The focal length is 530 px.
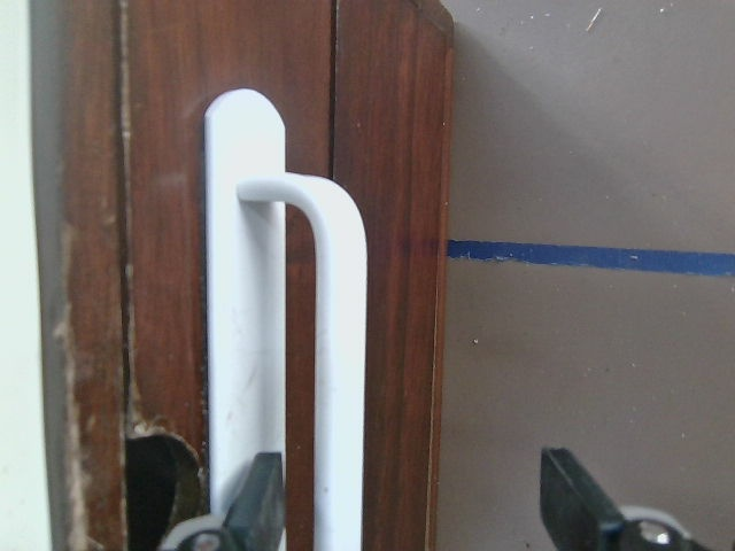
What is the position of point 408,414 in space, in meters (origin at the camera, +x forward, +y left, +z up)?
(0.253, -0.019, -0.065)

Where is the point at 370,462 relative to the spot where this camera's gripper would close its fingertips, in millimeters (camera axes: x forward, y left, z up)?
(62, 12, -19)

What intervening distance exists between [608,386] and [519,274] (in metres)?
0.07

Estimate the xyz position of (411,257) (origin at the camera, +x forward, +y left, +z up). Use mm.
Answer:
(244, -19, 9)

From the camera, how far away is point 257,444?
148mm

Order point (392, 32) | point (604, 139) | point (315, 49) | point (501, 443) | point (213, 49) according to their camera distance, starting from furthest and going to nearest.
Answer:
point (501, 443) > point (604, 139) > point (392, 32) > point (315, 49) > point (213, 49)

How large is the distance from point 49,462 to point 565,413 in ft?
0.74

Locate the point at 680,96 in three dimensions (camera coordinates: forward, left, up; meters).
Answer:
(0.227, -0.133, 0.078)

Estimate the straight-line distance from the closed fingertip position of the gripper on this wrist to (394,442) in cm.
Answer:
8.3

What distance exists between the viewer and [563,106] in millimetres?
251

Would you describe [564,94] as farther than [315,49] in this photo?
Yes

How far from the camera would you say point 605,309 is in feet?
0.81

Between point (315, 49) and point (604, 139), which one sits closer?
point (315, 49)

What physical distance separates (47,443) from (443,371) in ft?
0.70

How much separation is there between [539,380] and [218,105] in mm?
205

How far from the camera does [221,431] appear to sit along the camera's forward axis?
0.450 feet

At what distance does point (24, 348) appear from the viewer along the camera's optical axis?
102mm

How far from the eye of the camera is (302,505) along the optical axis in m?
0.17

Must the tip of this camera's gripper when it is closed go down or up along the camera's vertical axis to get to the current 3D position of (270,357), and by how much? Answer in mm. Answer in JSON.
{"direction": "up", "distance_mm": 35}

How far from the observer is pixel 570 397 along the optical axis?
0.850 feet

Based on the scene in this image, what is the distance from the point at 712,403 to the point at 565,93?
0.15m

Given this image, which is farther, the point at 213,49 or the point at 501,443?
the point at 501,443

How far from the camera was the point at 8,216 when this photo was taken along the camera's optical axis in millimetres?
98

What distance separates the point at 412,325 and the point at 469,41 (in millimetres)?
147

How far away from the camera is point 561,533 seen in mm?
135

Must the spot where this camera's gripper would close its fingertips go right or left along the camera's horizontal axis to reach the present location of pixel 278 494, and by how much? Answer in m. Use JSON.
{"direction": "left", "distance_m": 0.037}

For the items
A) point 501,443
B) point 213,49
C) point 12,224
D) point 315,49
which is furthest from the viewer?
point 501,443
